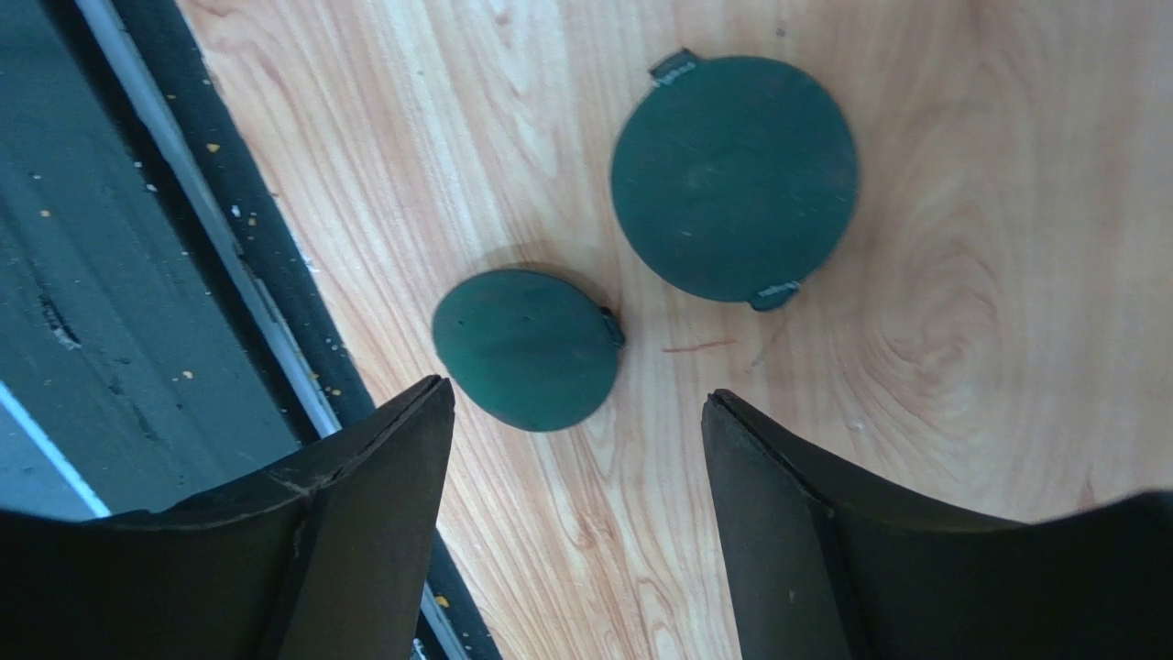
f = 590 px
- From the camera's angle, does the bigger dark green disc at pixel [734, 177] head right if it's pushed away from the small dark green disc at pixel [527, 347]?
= yes
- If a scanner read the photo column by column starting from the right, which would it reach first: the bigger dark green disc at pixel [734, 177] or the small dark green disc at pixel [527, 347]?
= the bigger dark green disc
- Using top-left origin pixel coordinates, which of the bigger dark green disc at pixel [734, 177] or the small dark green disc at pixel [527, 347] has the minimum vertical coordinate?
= the bigger dark green disc
